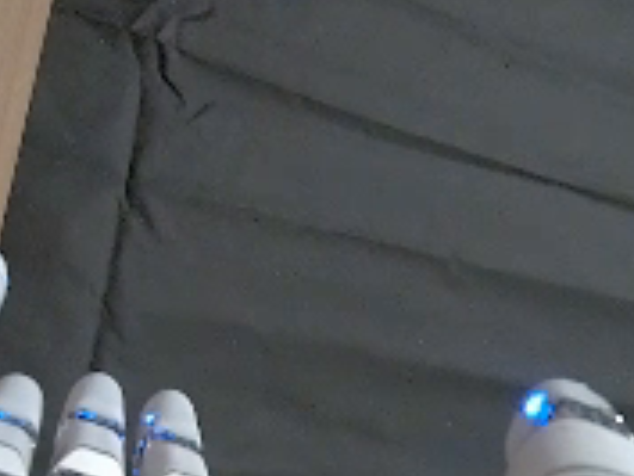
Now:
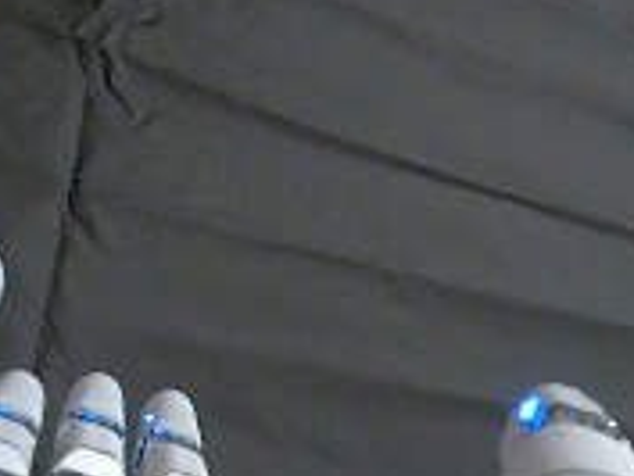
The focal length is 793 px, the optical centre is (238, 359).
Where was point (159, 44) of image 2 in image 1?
[213, 37]
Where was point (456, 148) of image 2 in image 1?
[505, 135]
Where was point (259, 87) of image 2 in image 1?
[309, 78]
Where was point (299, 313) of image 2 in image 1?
[347, 299]
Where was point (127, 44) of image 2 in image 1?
[182, 37]
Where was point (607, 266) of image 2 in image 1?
out of view
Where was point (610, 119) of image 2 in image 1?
out of view
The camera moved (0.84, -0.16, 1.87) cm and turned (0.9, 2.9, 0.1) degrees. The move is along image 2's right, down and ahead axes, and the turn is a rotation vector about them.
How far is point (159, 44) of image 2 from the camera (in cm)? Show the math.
Same point in image 1: (213, 37)
Lens distortion: small, but non-square pixels can throw off triangulation
Estimated depth ≈ 60.7 cm
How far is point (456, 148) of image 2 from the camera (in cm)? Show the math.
Same point in image 1: (505, 135)
Lens distortion: small, but non-square pixels can throw off triangulation
Estimated depth ≈ 67.9 cm
